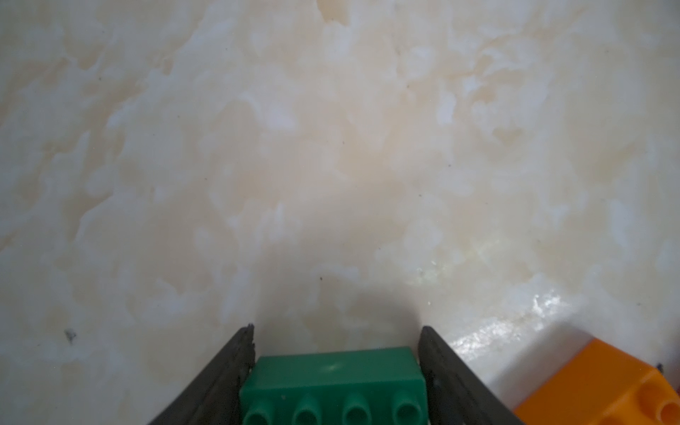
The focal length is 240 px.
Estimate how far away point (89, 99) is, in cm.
10.4
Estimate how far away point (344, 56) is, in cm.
10.0
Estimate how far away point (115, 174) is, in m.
0.103
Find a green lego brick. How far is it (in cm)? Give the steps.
Pixel: (350, 387)
Edge pixels: (243, 386), (425, 386)
Span in pixels = 425 - 243 = 182 px
Physical span ≈ 6.0 cm
Distance from the camera = focal length × physical span / span in pixels = 240 × 6.0 / 182 = 7.9 cm
